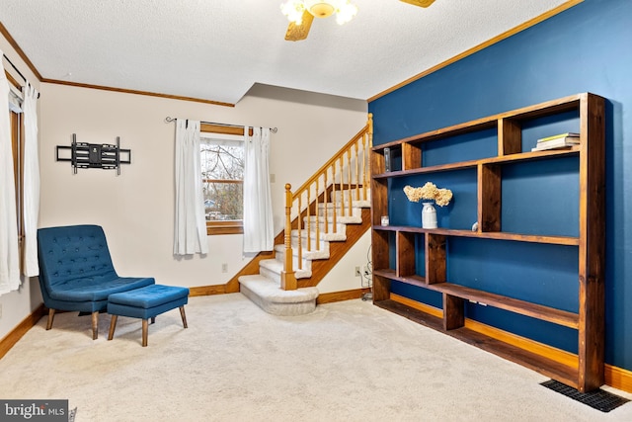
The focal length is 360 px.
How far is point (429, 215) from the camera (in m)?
3.506
